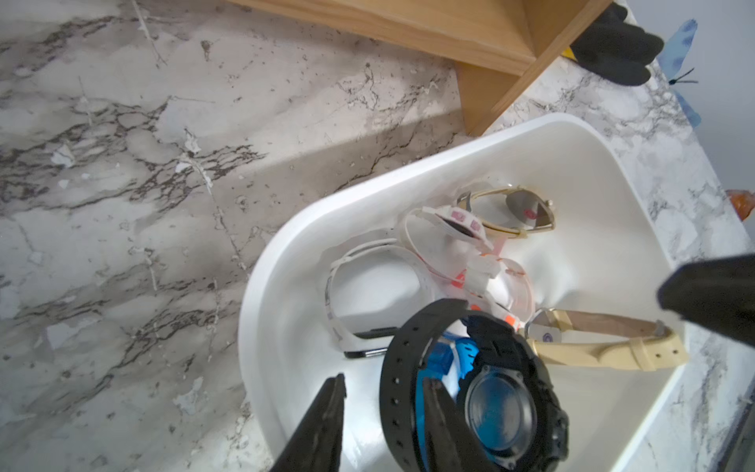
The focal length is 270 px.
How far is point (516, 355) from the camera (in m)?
0.124
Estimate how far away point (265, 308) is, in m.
0.092
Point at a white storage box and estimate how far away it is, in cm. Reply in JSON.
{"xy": [599, 266], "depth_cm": 20.8}
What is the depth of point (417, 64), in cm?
22.4
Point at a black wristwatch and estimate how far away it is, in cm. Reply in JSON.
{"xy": [509, 379], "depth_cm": 12.3}
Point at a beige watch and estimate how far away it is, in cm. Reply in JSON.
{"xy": [654, 349], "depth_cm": 13.6}
